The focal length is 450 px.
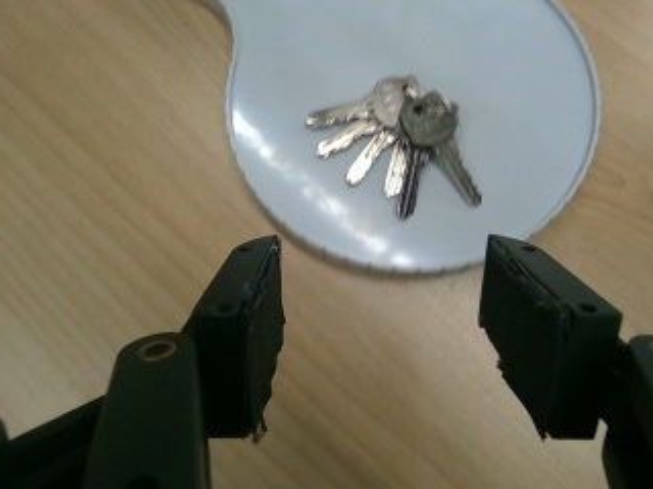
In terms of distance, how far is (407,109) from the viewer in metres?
0.200

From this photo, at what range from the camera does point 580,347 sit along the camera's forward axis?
0.223 feet

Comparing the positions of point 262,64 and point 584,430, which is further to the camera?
point 262,64

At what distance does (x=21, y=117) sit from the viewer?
229mm

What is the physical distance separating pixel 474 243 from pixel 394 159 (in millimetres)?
50

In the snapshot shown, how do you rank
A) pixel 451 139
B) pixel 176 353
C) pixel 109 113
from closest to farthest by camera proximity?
1. pixel 176 353
2. pixel 451 139
3. pixel 109 113

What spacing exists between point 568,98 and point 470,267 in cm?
9.0

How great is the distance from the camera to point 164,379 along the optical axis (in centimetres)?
6.2

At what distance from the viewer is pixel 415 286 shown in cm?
19.2

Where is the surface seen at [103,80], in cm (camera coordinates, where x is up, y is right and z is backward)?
(8.4, -11.4, -23.0)

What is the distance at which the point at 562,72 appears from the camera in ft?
0.656

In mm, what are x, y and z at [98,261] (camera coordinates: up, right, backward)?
(-8, -104, -207)

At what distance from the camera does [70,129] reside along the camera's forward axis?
0.738ft

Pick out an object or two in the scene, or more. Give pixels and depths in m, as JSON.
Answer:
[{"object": "white tray", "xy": [513, 70], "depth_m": 0.203}, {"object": "keys", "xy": [398, 137], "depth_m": 0.199}]

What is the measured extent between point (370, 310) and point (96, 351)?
0.121 metres

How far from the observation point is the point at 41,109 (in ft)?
0.752

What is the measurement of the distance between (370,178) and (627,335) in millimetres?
127

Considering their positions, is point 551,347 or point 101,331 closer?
point 551,347
